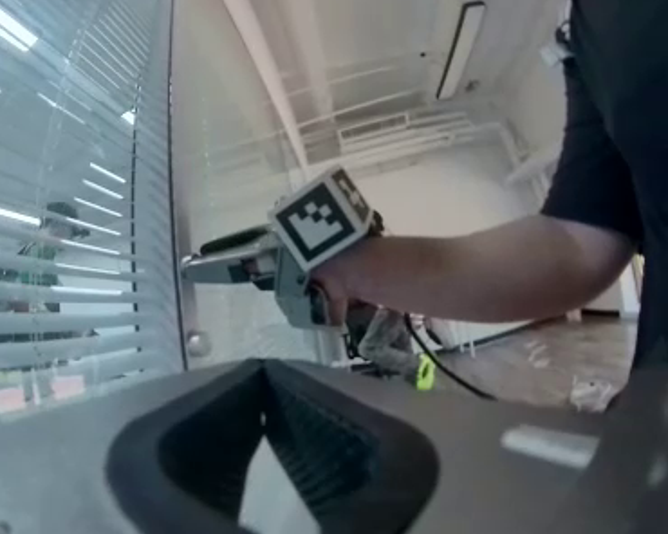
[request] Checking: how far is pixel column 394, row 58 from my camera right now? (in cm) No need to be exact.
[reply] 244 cm or so.
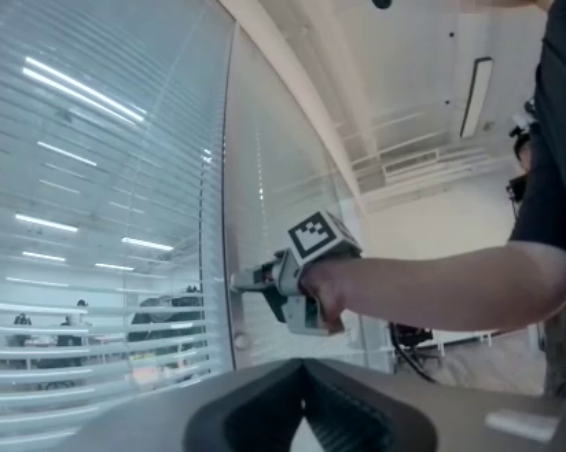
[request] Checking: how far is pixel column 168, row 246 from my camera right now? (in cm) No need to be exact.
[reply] 28 cm or so.
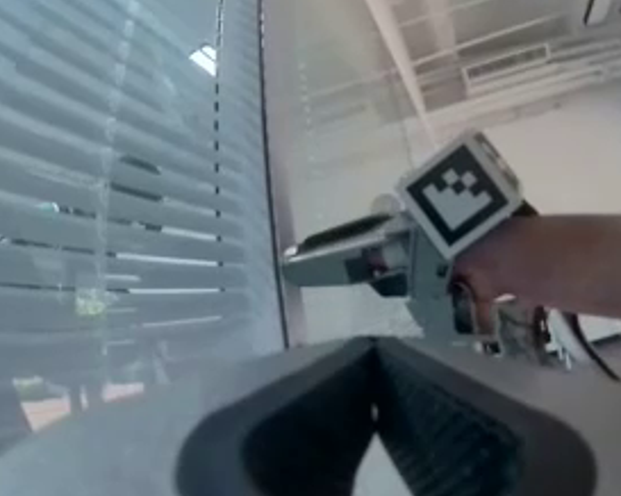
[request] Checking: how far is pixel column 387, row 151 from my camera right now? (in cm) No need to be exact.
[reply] 95 cm or so.
